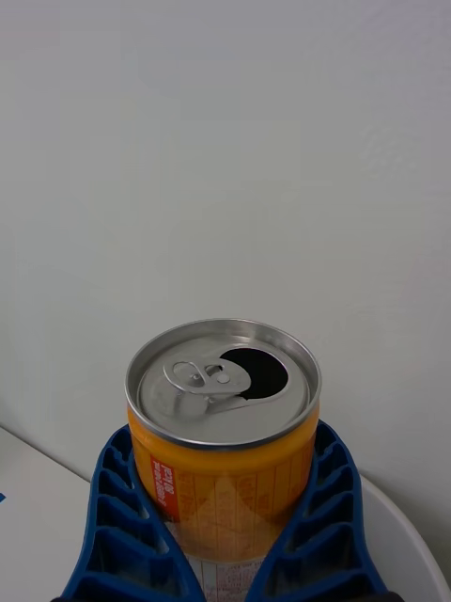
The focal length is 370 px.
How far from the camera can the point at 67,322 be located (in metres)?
0.399

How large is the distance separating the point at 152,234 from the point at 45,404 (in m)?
0.387

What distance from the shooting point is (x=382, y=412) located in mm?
232

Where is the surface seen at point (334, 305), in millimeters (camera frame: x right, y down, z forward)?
(67, 1, 221)

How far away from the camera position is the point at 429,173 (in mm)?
168

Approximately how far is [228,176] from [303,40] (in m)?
0.077

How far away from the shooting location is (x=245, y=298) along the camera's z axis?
25.5cm

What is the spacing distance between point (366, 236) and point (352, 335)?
0.200 ft

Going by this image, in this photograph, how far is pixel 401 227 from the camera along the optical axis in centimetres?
18.3

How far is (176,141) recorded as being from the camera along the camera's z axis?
23.3 centimetres

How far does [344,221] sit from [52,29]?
238mm

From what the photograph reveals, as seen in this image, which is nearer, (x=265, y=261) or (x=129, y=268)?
(x=265, y=261)

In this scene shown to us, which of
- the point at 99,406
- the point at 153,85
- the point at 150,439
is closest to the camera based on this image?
the point at 150,439

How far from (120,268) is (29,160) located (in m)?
0.127

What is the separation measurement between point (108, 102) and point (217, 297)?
153mm

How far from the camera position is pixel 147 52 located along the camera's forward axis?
8.60 inches

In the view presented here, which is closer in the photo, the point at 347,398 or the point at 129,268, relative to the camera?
the point at 347,398

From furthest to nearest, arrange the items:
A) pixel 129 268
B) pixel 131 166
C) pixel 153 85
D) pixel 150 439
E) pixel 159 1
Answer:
pixel 129 268
pixel 131 166
pixel 153 85
pixel 159 1
pixel 150 439

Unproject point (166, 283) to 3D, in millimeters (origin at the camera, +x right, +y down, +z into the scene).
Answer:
(-43, -16, 290)

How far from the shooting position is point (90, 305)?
361mm

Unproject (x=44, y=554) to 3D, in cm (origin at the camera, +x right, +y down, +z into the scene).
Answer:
(-23.1, 32.7, 47.5)

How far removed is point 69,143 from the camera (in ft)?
0.939

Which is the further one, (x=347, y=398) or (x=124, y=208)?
(x=124, y=208)
